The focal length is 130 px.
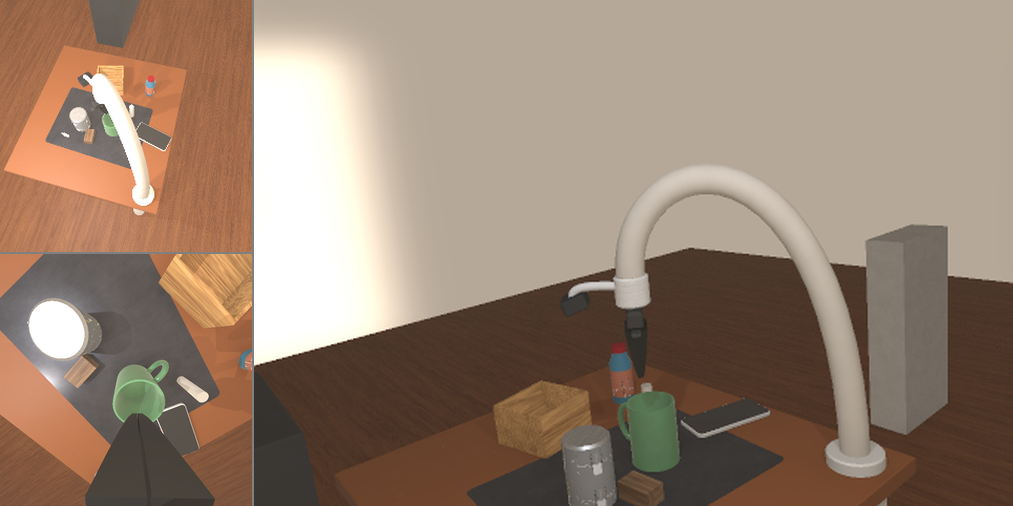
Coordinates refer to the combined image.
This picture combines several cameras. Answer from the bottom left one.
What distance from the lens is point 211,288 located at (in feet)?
0.780

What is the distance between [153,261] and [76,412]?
1.148 ft

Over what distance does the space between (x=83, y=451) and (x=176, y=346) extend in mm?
362

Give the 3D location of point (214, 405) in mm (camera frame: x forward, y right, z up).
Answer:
(319, 222, -62)

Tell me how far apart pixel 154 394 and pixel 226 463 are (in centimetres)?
200.0

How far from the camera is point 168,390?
305 millimetres

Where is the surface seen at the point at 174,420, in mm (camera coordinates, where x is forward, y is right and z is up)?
(322, 122, -101)

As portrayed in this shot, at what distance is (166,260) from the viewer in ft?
0.746

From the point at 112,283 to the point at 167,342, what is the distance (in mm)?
153

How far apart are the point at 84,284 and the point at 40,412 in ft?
0.984

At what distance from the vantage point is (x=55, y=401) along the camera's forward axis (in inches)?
12.33

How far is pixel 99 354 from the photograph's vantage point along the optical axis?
0.914 ft

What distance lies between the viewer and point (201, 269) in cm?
22.8

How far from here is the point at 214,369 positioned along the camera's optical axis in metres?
0.290

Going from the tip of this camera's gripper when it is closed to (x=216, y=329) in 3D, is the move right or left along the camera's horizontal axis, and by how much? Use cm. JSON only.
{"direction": "right", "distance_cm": 17.2}

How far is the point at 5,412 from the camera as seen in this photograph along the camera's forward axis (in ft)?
1.057

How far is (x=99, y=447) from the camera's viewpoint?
1.179 feet

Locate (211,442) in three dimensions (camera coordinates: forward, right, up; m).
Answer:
(1.449, 0.965, -0.710)

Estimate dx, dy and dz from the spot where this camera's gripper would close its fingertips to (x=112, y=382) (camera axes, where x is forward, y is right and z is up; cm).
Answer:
(15.0, -4.5, 3.5)

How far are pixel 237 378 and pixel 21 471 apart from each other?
225.1 cm
